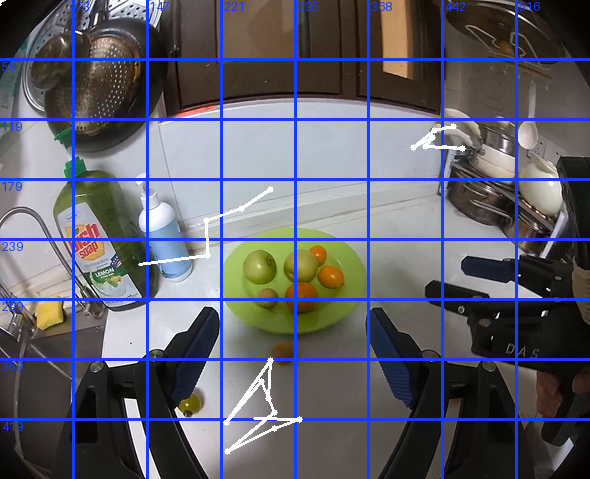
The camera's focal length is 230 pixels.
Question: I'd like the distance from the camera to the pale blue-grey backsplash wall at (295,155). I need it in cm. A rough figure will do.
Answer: Approximately 40 centimetres.

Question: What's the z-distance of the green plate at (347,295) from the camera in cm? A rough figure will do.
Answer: Approximately 31 centimetres.

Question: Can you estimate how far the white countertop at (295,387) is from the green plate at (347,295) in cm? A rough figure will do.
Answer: Approximately 15 centimetres.

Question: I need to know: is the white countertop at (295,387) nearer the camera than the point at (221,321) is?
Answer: Yep.

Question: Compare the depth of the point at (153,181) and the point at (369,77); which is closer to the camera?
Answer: The point at (153,181).

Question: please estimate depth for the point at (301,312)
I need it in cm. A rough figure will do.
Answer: Approximately 29 centimetres.

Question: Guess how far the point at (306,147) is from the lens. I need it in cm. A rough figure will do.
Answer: Approximately 40 centimetres.

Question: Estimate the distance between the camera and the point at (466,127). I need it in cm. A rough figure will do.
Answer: Approximately 43 centimetres.

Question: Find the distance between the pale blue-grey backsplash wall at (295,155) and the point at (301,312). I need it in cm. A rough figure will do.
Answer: Approximately 28 centimetres.

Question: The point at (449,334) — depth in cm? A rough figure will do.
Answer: Approximately 25 centimetres.

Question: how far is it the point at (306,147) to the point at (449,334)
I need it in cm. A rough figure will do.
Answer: Approximately 40 centimetres.

